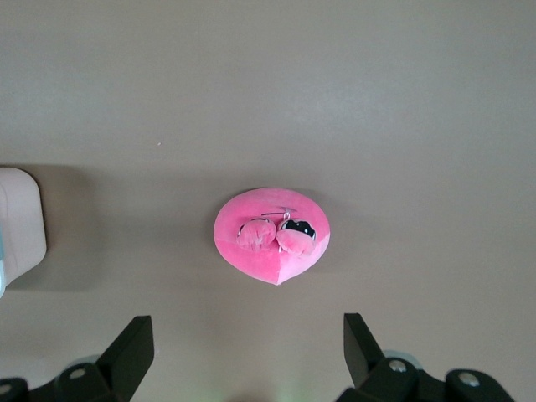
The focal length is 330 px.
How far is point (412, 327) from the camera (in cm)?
63.8
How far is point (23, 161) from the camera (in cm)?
60.8
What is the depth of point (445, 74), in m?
0.542
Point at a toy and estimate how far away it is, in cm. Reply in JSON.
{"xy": [273, 234], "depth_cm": 44.1}
